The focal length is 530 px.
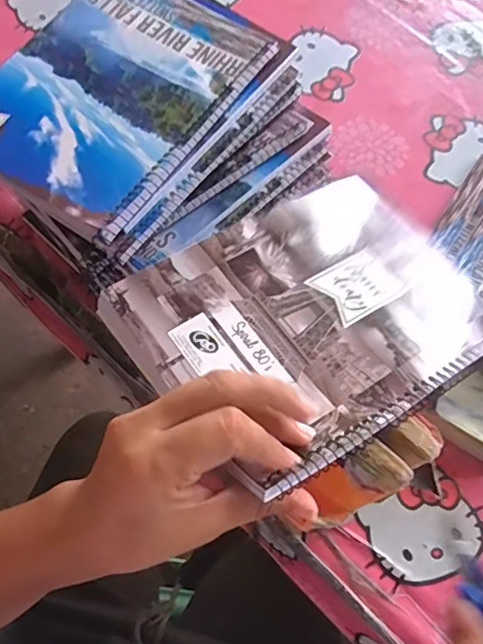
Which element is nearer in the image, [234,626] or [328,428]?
[328,428]

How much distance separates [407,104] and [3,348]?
3.641 ft

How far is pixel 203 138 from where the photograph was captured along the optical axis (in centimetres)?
38.1

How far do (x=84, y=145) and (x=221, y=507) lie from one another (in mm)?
265

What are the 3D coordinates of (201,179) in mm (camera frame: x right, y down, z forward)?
(-29, -96, 384)

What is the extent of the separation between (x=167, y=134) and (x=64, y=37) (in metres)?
0.116

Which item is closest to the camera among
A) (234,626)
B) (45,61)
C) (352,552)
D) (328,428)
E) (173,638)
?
(328,428)

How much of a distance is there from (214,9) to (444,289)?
11.03 inches

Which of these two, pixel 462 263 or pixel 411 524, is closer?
pixel 411 524

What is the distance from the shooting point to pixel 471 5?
597mm

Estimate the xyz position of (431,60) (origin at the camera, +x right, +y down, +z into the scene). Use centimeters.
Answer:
(17.9, -24.4, 56.2)

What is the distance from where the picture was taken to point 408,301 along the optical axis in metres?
0.322

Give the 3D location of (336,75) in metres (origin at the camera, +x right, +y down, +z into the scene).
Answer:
(0.087, -0.228, 0.548)

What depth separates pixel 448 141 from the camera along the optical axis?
0.519 m

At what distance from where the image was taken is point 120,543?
0.221 m

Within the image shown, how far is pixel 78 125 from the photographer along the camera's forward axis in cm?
37.4

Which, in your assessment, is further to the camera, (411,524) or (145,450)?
(411,524)

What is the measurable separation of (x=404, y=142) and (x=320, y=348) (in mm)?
302

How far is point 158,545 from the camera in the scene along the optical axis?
0.219 metres

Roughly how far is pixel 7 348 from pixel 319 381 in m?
1.205

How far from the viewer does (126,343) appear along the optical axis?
11.02 inches

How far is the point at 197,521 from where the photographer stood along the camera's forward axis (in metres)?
0.221

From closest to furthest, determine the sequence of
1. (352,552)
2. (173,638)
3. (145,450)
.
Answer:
1. (145,450)
2. (352,552)
3. (173,638)
